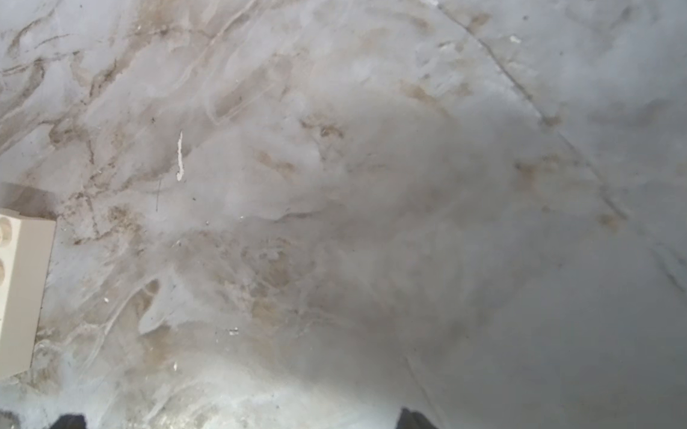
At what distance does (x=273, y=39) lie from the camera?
5.89 inches

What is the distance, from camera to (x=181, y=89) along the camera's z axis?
15.3cm

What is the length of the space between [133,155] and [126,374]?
0.084 meters

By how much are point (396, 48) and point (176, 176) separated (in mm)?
92

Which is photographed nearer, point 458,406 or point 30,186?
point 458,406

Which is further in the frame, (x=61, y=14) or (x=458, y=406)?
(x=61, y=14)

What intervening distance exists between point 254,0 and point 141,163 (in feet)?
0.249

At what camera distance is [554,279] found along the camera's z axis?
0.445ft

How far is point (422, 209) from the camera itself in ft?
0.461

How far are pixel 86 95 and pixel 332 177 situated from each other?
0.383 ft

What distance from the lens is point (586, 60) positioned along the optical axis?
0.138 meters

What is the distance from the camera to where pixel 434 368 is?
137mm

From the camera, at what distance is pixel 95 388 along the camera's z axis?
15.1cm

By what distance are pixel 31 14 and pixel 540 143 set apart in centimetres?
22.0

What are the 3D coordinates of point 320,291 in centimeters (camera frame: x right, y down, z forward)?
(-0.9, 2.5, 14.3)

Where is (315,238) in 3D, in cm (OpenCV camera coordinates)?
(-1.1, 0.8, 14.4)

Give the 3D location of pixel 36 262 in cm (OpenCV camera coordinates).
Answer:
(-13.3, 2.0, 15.0)

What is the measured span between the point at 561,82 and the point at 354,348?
0.323 ft

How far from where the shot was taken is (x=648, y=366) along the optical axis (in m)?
0.132

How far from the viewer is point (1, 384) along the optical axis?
0.157m

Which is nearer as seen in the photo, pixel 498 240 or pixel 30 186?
pixel 498 240
